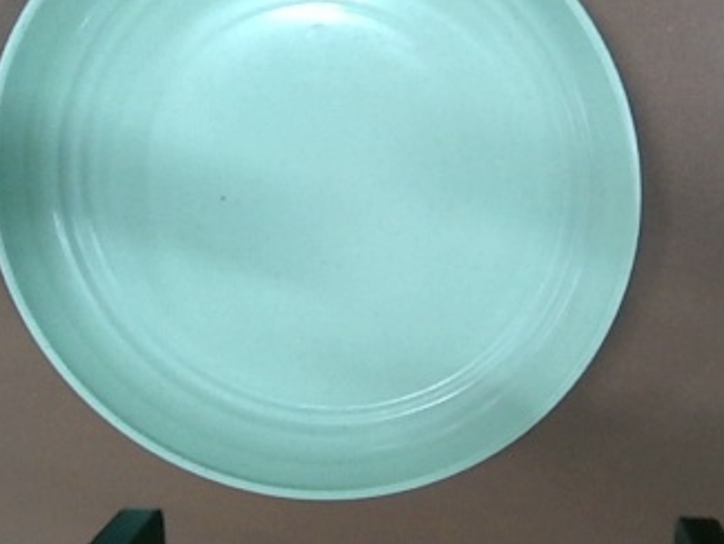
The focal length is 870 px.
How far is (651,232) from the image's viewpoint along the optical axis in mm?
282

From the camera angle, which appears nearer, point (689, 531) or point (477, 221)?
point (689, 531)

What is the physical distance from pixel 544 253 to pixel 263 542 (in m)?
0.155

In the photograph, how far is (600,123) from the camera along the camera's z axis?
0.255 metres

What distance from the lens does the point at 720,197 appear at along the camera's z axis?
0.903 feet

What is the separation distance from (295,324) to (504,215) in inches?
3.17

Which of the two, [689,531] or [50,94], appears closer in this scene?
[689,531]

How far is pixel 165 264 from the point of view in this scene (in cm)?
29.9

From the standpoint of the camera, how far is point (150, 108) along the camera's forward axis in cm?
28.5

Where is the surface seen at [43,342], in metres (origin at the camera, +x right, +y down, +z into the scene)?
(-0.099, 0.022, 0.286)

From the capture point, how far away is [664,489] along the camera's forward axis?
1.016ft

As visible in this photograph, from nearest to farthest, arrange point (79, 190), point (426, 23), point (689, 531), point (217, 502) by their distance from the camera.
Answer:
point (689, 531)
point (426, 23)
point (79, 190)
point (217, 502)

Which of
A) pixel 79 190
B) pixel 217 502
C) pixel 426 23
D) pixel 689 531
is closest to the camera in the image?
pixel 689 531

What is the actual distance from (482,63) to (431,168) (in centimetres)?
3.7

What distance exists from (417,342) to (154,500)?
4.67 inches

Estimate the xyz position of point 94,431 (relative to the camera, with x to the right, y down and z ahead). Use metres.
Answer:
(-0.095, 0.057, 0.328)

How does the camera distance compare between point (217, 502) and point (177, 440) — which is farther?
point (217, 502)

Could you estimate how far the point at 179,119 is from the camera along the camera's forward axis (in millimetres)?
285

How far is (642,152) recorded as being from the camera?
0.900ft

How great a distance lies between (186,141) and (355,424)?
4.36 inches

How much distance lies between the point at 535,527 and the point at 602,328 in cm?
9.6

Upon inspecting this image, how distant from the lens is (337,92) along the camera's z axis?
27.7cm

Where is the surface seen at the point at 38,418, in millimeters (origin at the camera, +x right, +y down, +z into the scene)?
(-115, 52, 329)
